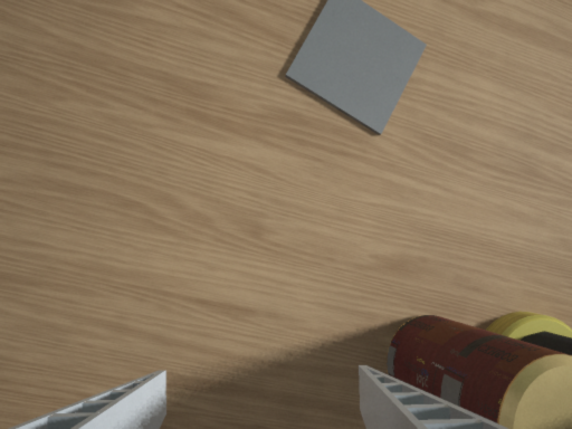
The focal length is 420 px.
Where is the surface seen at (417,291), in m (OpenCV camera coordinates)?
(0.098, 0.057, 0.314)

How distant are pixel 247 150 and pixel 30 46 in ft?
0.50

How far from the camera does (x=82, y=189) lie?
0.27 meters

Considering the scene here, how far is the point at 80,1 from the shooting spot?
0.907ft

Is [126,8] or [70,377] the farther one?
[126,8]

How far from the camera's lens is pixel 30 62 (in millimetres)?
268

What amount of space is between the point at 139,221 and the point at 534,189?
0.31m

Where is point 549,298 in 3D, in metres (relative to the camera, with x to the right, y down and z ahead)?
(0.212, 0.068, 0.338)

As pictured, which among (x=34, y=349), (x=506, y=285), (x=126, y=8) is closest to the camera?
(x=34, y=349)

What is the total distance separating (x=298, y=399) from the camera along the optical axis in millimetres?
290

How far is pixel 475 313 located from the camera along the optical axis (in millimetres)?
323

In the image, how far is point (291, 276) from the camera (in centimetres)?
29.4

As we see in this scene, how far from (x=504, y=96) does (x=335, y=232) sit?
0.602 feet

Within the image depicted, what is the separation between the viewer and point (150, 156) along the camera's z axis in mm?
279

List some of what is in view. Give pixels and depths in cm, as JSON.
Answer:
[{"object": "tile", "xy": [356, 62], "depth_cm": 31.2}, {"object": "can", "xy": [484, 372], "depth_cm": 21.1}]

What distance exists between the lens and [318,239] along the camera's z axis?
0.986ft

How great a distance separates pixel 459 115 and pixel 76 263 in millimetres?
299

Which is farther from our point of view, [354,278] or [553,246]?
[553,246]
